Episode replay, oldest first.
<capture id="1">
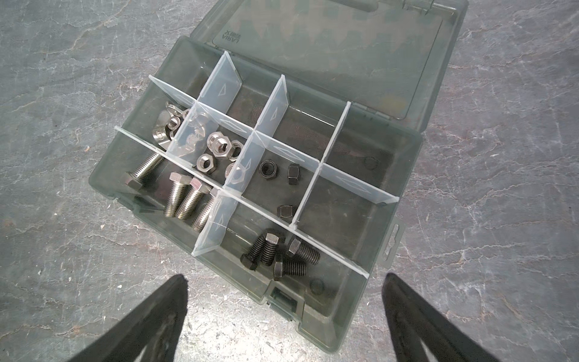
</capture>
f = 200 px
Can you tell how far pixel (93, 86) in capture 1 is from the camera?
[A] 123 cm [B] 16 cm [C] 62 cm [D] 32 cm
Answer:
[D]
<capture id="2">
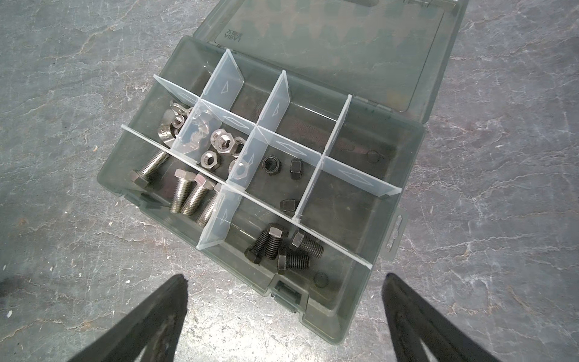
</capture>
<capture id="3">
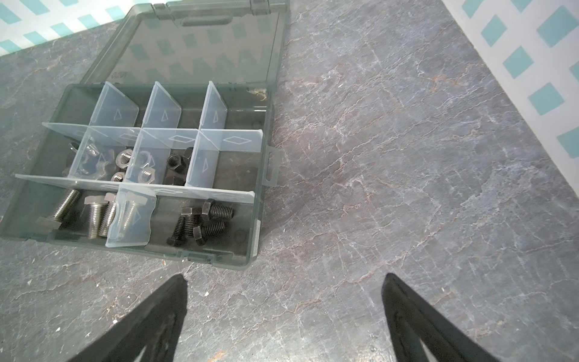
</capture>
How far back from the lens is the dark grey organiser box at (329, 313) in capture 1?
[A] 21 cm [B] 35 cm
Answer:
[A]
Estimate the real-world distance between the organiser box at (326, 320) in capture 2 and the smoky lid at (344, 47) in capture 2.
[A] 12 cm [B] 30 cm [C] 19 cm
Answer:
[B]
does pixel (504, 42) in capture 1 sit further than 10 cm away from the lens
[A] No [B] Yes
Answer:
[B]
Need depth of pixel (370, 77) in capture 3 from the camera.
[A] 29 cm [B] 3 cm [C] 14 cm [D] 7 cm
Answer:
[A]
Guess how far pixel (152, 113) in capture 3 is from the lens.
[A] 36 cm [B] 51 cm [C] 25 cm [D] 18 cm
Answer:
[C]
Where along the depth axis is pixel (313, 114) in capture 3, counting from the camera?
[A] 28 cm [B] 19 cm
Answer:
[A]
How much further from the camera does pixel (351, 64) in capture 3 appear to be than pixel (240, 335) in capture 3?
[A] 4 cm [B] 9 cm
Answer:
[B]
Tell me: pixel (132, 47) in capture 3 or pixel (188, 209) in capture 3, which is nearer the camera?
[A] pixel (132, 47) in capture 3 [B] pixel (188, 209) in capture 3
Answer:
[B]
